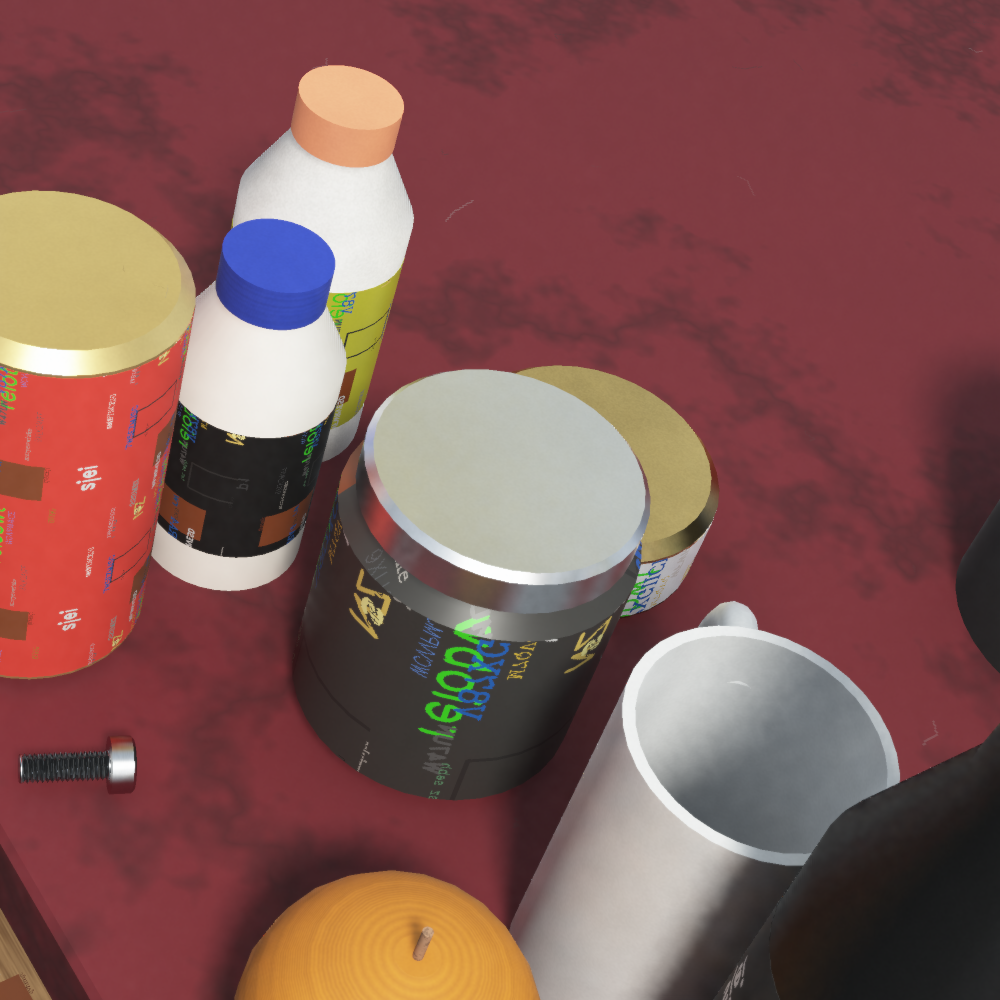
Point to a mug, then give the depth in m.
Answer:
[736, 771], 0.475 m

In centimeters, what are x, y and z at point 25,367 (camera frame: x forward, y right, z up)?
(42.3, -10.8, 3.0)

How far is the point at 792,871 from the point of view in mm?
401

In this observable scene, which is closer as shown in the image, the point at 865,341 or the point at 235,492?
the point at 235,492

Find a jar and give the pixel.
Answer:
[468,582]

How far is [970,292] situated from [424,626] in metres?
0.376

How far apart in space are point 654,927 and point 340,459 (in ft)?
0.733

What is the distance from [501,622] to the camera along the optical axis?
0.460 meters

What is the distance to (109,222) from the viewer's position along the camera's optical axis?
1.508ft

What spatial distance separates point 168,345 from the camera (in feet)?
1.445

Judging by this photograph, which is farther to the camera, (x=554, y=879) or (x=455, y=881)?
(x=455, y=881)

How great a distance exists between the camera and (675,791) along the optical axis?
48.7cm

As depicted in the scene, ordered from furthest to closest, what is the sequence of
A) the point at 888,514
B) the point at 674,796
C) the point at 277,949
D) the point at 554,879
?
the point at 888,514 > the point at 674,796 > the point at 554,879 > the point at 277,949

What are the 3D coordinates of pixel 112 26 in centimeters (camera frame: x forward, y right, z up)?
(73.0, -15.2, 18.6)

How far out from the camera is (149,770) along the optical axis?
49.9 centimetres

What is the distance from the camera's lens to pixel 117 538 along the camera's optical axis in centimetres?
47.8

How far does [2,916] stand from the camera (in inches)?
54.60

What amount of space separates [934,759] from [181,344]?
0.271 meters

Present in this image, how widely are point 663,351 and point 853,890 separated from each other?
0.357 meters
